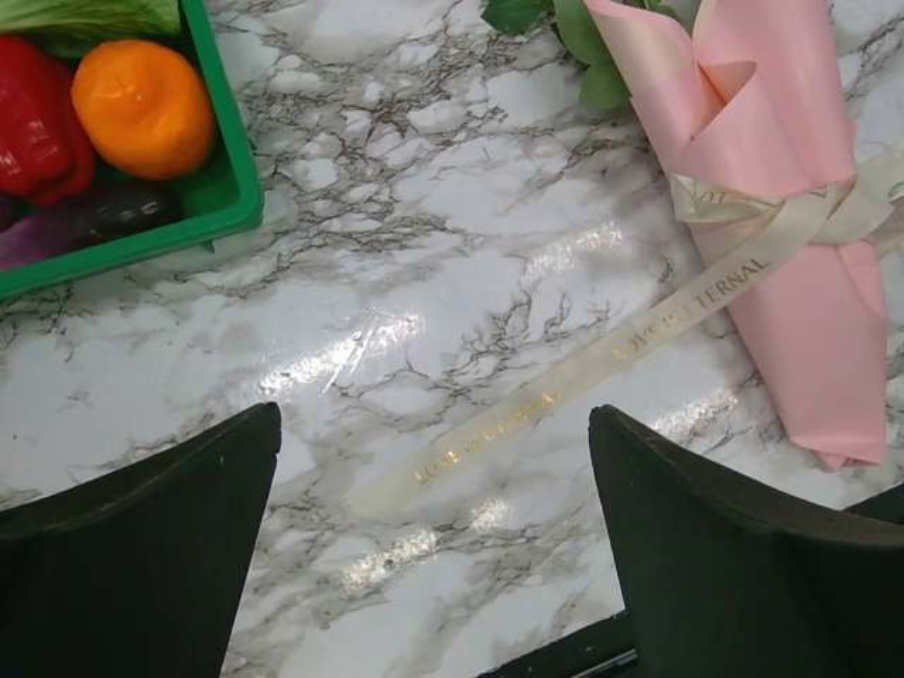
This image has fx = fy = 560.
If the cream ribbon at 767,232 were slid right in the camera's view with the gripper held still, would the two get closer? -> no
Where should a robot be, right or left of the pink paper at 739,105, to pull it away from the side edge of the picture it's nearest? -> left
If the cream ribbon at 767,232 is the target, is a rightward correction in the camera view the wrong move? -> no
